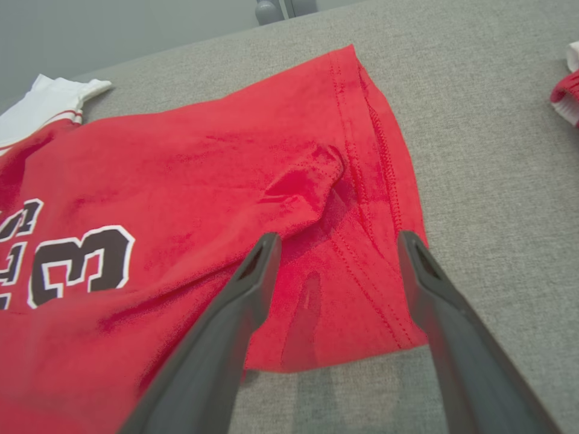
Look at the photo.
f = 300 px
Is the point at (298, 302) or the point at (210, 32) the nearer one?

the point at (298, 302)

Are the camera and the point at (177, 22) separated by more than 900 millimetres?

no

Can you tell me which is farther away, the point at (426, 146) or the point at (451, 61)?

the point at (451, 61)

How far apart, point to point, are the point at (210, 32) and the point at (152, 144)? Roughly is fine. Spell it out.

four hundred ninety-five millimetres

